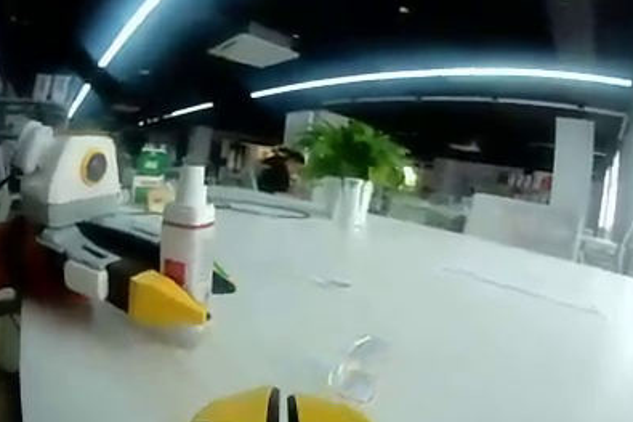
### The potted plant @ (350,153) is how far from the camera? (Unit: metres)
0.941

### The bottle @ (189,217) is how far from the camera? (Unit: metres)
0.193

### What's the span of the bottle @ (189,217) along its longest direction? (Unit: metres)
0.075

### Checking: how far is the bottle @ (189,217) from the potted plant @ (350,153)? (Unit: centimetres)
80.7

